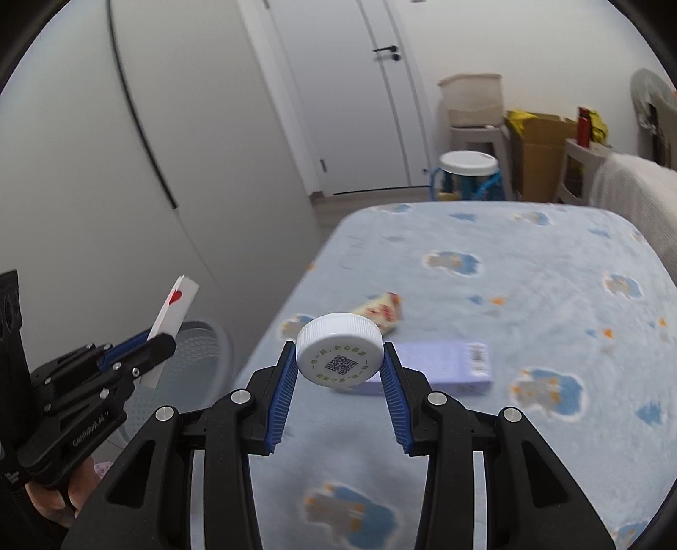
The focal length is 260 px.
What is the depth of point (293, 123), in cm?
162.3
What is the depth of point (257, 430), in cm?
6.6
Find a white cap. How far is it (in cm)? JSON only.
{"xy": [339, 348], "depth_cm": 10.4}
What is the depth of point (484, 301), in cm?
28.6
